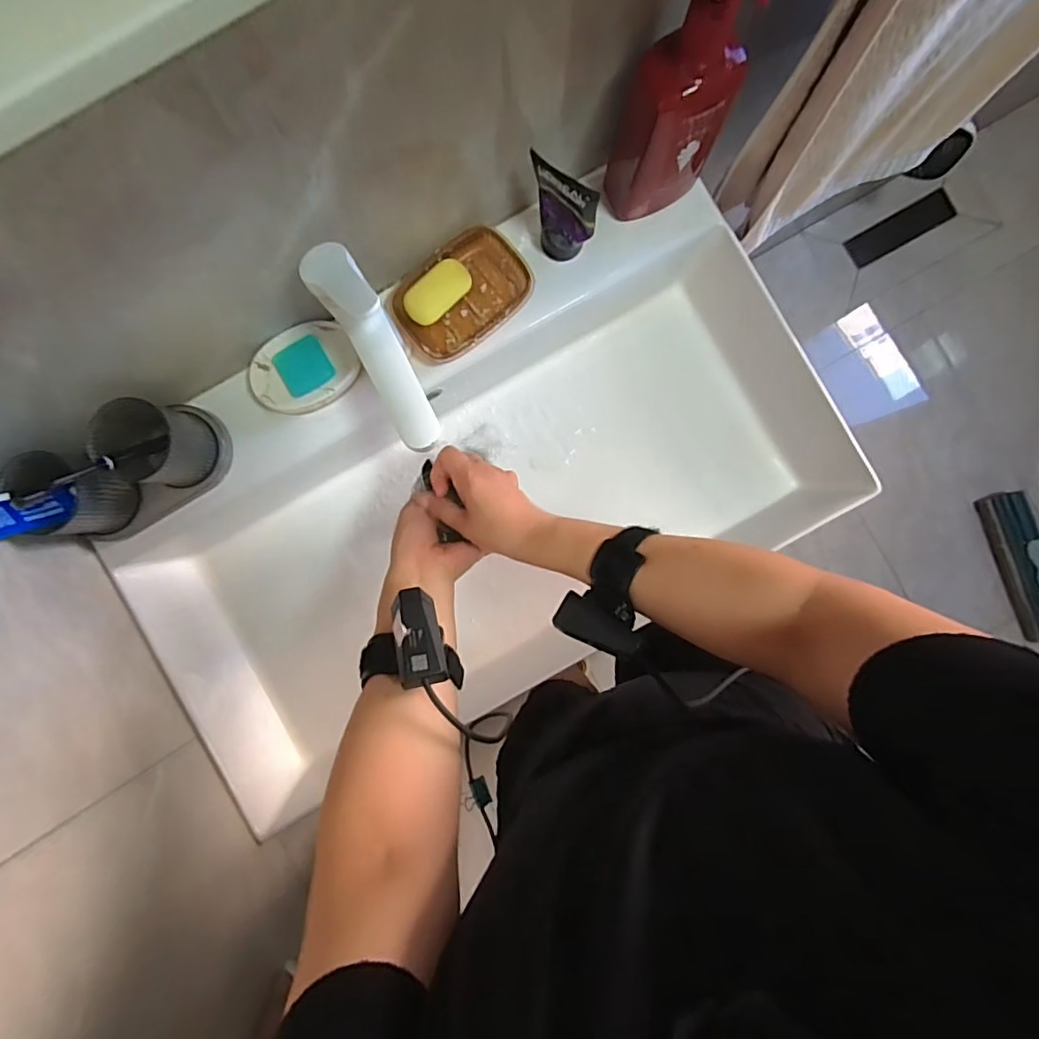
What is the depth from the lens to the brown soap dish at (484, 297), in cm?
59.6
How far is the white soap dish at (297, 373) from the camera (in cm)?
59.0
